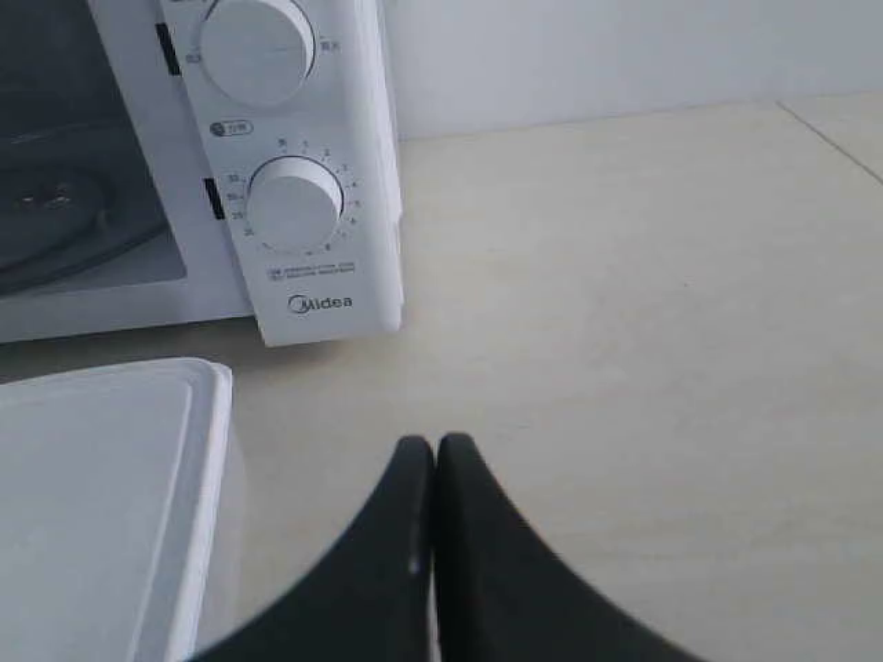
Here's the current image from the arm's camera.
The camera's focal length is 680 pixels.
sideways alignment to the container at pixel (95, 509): left by 13 cm
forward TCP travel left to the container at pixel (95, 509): 12 cm
